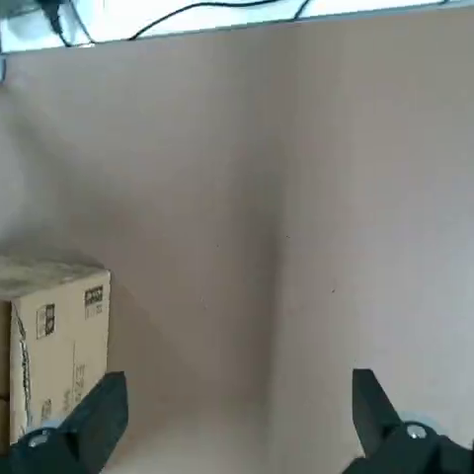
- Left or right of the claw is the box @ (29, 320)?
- left
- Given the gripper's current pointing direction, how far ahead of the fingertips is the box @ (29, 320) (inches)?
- roughly 9.8 inches
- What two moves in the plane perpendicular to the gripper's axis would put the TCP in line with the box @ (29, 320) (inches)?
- left 9.7 inches, down 2.5 inches
